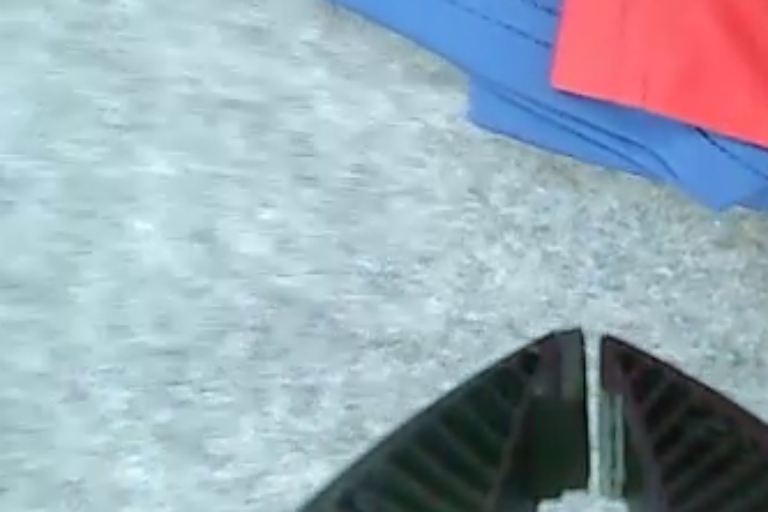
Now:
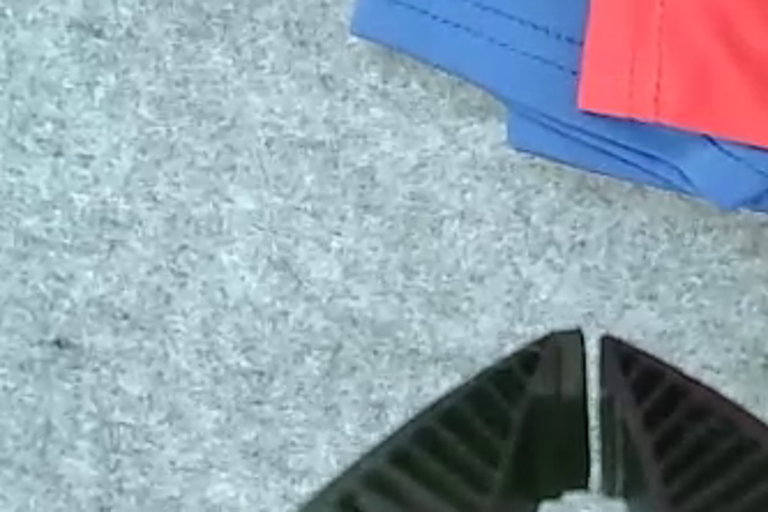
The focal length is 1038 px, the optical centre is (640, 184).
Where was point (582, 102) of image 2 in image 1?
[557, 80]
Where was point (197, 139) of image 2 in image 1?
[102, 92]
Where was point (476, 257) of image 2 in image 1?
[426, 237]
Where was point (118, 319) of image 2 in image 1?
[9, 288]
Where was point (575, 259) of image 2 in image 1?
[536, 244]
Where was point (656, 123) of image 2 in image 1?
[642, 109]
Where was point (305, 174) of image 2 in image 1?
[231, 137]
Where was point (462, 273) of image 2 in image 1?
[409, 254]
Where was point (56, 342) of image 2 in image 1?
out of view
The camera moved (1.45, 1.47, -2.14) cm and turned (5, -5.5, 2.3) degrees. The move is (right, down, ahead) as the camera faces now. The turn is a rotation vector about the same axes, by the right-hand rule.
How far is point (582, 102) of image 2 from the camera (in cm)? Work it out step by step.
In image 1: (557, 80)
Lens distortion: small
Corrected for the turn = (557, 80) rotated by (-5, 5.5, -2.3) degrees = (655, 173)
Disparity in x = 655 − 582 = 73 px
Pixels from centre = 655 − 640 = 15 px
Depth = (focal length × move right − pixels from centre × move ahead) ÷ disparity = (1038 × 1.45 − 15 × (-2.14)) ÷ 73 = (1505.1 − (-32.1)) ÷ 73 = 1537.2 ÷ 73 = 21.1 cm
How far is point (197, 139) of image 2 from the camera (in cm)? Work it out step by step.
In image 1: (102, 92)
Lens distortion: small
Corrected for the turn = (102, 92) rotated by (-5, 5.5, -2.3) degrees = (223, 204)
Disparity in y = 204 − 139 = 65 px
Pixels from centre = 204 − 184 = 20 px
Depth = (focal length × move down − pixels from centre × move ahead) ÷ disparity = (1038 × 1.47 − 20 × (-2.14)) ÷ 65 = (1525.86 − (-42.8)) ÷ 65 = 1568.66 ÷ 65 = 24.1 cm
